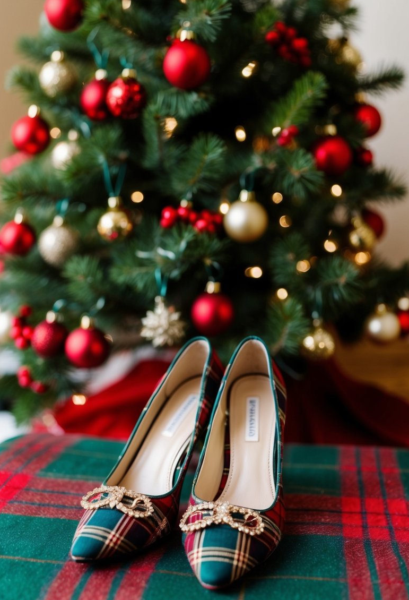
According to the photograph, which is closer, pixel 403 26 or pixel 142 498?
pixel 142 498

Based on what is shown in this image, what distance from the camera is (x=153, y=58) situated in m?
0.79

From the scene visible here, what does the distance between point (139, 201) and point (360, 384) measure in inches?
25.3

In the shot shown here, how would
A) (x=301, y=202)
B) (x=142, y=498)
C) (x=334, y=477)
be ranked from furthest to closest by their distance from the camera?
(x=301, y=202), (x=334, y=477), (x=142, y=498)

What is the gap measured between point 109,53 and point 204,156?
12.0 inches

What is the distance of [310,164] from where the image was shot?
713mm

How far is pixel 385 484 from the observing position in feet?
2.20

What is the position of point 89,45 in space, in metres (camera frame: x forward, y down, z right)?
(0.86, -0.44, -0.20)

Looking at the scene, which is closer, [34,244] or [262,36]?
[262,36]

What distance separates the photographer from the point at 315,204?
0.96 meters

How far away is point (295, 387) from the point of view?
1039 mm

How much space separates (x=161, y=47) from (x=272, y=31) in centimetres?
17

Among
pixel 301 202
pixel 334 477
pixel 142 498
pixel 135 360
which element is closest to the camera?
pixel 142 498

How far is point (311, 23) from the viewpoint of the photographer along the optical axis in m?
0.85

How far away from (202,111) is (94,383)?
0.78 metres

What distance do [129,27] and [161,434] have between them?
59 cm

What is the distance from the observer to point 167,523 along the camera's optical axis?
531mm

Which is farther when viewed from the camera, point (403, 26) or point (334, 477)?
point (403, 26)

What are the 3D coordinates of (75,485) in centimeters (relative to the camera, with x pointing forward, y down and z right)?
(66, 24, -17)

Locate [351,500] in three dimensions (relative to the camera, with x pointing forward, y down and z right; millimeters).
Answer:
(635, 252, 185)

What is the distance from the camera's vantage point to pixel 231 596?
45 cm

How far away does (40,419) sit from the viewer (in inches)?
42.1

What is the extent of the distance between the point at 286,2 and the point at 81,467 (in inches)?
32.6
